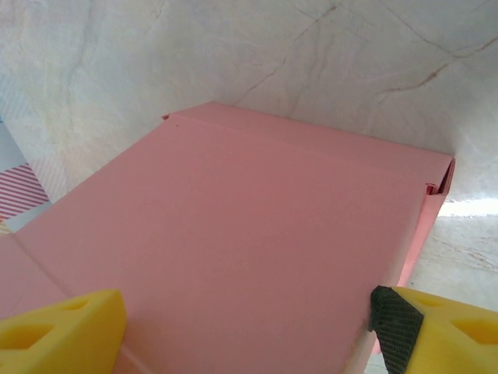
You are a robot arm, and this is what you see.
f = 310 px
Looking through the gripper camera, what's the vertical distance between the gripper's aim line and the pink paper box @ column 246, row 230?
Looks like 0.8 centimeters up.

